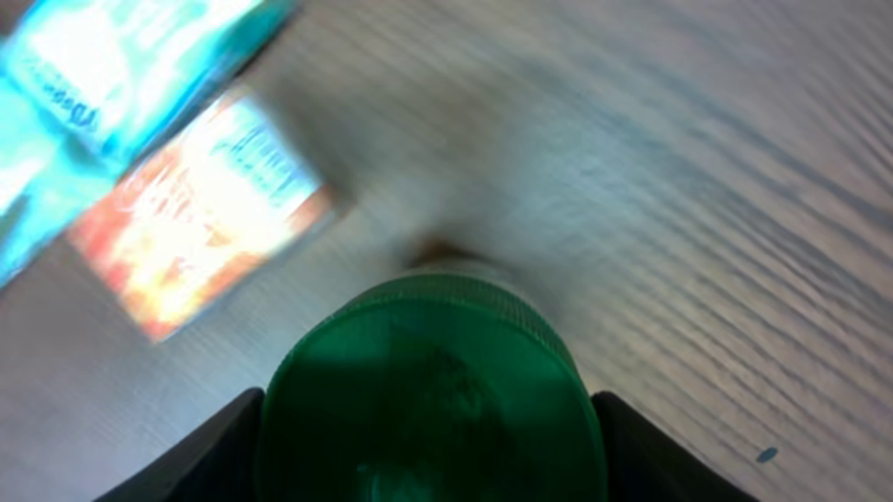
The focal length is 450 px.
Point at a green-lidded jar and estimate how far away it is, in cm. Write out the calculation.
Pixel: (429, 409)
Opposite edges: (271, 386), (582, 386)
Size in pixels = 582 - 271 = 311 px
Physical size: about 5.4 cm
Distance = focal length * physical size / size in pixels = 450 * 5.4 / 311 = 7.8 cm
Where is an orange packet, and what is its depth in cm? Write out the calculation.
Pixel: (225, 195)
Opposite edges: (151, 156), (247, 273)
Size in pixels = sqrt((247 - 151)^2 + (273 - 156)^2) = 151 px
Physical size: about 4.6 cm
Distance = focal length * physical size / size in pixels = 450 * 4.6 / 151 = 13.7 cm
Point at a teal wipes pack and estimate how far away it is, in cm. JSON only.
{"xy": [119, 63], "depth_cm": 13.5}
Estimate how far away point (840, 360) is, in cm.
17.0
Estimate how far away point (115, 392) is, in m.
0.18
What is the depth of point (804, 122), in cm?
15.6
